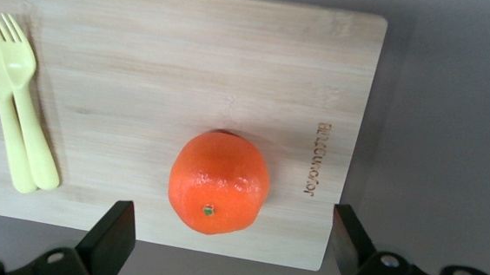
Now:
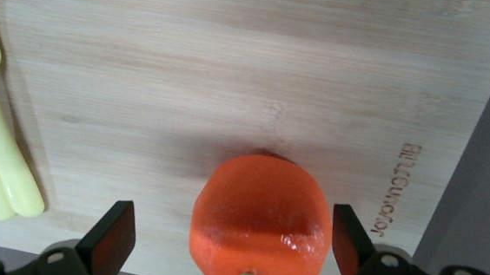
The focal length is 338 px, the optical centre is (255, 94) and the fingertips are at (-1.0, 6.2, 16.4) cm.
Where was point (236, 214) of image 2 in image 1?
[199, 168]
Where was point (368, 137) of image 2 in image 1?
[294, 119]
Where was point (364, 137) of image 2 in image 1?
[291, 119]
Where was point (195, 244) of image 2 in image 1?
[171, 191]
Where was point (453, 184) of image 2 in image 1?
[357, 152]
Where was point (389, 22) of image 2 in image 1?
[299, 40]
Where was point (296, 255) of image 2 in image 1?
[240, 194]
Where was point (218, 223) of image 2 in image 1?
[187, 174]
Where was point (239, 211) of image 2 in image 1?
[201, 165]
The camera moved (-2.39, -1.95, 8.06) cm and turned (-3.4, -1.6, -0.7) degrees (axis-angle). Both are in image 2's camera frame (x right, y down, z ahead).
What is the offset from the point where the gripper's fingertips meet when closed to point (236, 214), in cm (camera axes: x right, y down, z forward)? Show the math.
Same point in image 1: (199, 168)
Lens distortion: small
With the camera's turn undone = (199, 168) rotated by (3.4, 1.6, 0.7) degrees = (208, 146)
Parallax in y = 146 - 214 = -68 px
Pixels from centre = 146 - 94 = 52 px
Depth = (focal length * move down - pixels from centre * move ahead) / parallax = (338 * (-1.95) - 52 * 8.06) / (-68) = (-659.1 - 419.12) / (-68) = -1078.22 / (-68) = 15.9 cm
Right of the camera = (x - centre x) * depth / focal length = (236 - 255) * 15.9 / 338 = -0.9 cm
Down from the camera = (y - centre y) * depth / focal length = (214 - 94) * 15.9 / 338 = 5.6 cm
From the fingertips = (right, down, depth) - fingertips = (-0.9, 5.6, 15.9) - (-1.0, 6.2, 16.4) = (0.1, -0.6, -0.5) cm
Would closing now pinch that exact spot? yes
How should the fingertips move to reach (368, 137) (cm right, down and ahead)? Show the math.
Same point in image 1: (294, 119)
Lens distortion: small
With the camera's turn undone = (294, 119) rotated by (3.4, 1.6, 0.7) degrees = (303, 99)
Parallax in x = 303 - 368 = -65 px
Pixels from centre = 303 - 255 = 48 px
Depth = (focal length * move right - pixels from centre * move ahead) / parallax = (338 * (-2.39) - 48 * 8.06) / (-65) = (-807.82 - 386.88) / (-65) = -1194.7 / (-65) = 18.4 cm
Right of the camera = (x - centre x) * depth / focal length = (368 - 255) * 18.4 / 338 = 6.2 cm
Down from the camera = (y - centre y) * depth / focal length = (137 - 94) * 18.4 / 338 = 2.3 cm
From the fingertips = (right, down, depth) - fingertips = (6.2, 2.3, 18.4) - (-1.0, 6.2, 16.4) = (7.2, -3.9, 2.0) cm
Would closing now pinch that exact spot? no
